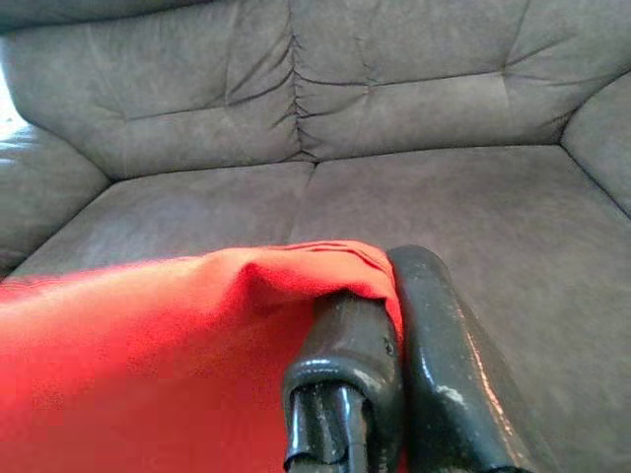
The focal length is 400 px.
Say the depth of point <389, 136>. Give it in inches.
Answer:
About 29.2 inches from the camera.
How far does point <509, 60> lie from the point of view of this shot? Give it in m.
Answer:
I'd say 0.670 meters.
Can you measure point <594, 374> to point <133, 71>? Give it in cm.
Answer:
My estimate is 88.6 centimeters.
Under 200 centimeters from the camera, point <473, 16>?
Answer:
Yes
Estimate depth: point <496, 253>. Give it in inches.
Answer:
It's roughly 19.1 inches from the lens.
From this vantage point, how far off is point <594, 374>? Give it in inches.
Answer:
Roughly 15.0 inches.
